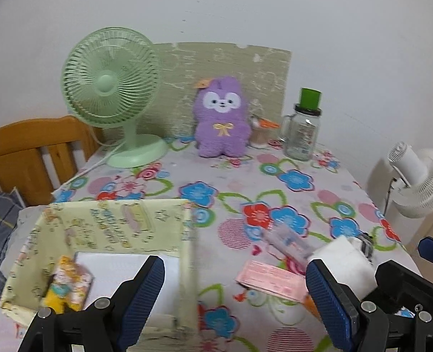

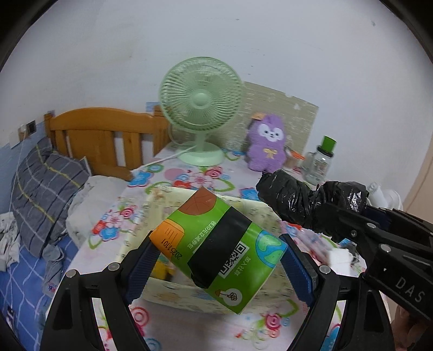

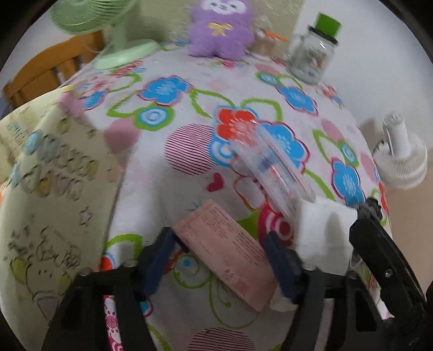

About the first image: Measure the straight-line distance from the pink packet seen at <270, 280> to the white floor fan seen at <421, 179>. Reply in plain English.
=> In the real scene, the pink packet seen at <270, 280> and the white floor fan seen at <421, 179> are separated by 70.5 cm, point to point.
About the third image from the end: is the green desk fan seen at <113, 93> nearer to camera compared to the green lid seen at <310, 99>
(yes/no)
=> Yes
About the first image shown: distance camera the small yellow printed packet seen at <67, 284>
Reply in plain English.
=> Relative to the camera, the small yellow printed packet seen at <67, 284> sits at a depth of 18.8 cm.
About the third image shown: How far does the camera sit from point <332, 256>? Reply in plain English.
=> Point <332, 256> has a depth from the camera of 9.2 cm.
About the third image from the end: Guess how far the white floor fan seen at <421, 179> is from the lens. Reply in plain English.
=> Looking through the camera, the white floor fan seen at <421, 179> is about 51.7 cm away.
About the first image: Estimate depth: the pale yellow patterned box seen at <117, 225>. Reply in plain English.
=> The estimated depth of the pale yellow patterned box seen at <117, 225> from the camera is 24.7 cm.
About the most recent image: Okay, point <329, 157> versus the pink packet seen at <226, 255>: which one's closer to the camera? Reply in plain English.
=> Between point <329, 157> and the pink packet seen at <226, 255>, the one closer to the camera is the pink packet seen at <226, 255>.
